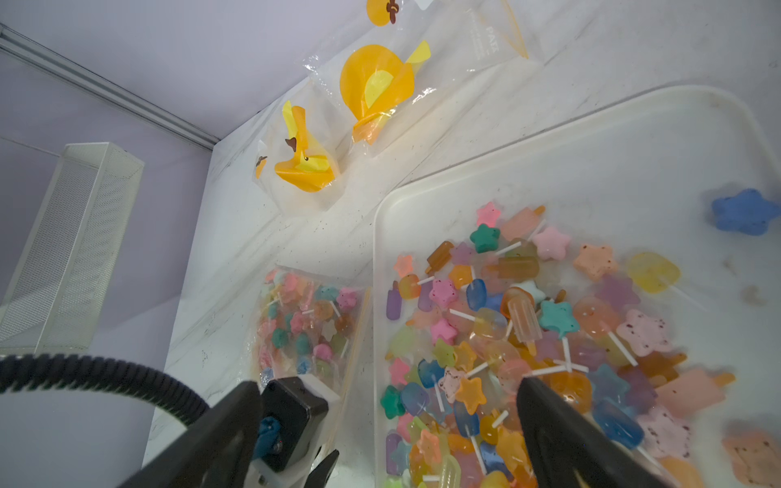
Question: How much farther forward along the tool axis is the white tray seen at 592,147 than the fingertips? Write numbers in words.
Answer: Fifteen centimetres

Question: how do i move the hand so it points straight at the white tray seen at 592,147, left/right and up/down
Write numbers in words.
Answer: Fifteen centimetres right and five centimetres up

